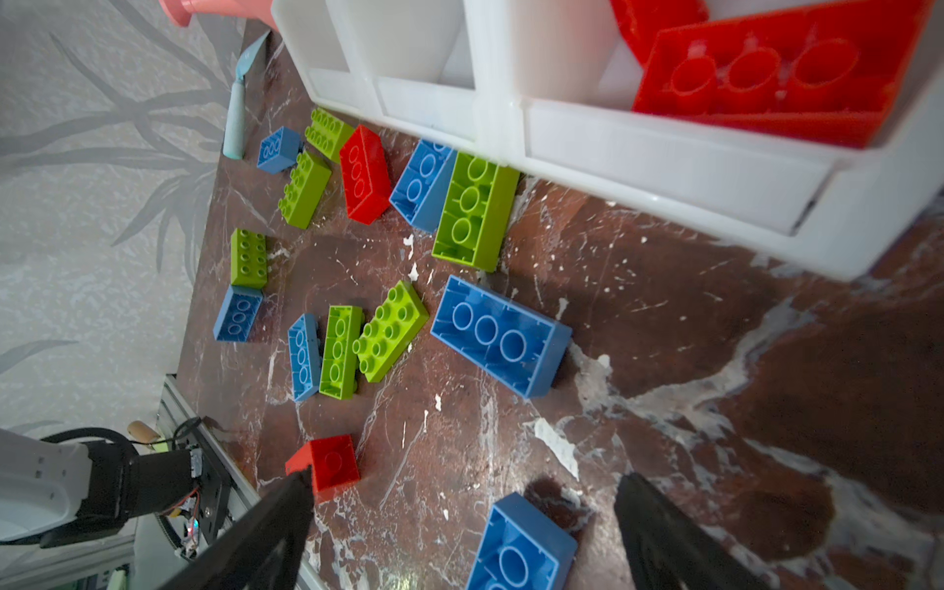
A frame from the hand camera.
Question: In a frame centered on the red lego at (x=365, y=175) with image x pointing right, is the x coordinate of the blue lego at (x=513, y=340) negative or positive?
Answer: Positive

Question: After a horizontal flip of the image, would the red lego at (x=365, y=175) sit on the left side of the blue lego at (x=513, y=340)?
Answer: No

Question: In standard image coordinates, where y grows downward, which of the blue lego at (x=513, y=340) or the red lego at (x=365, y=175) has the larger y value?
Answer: The blue lego

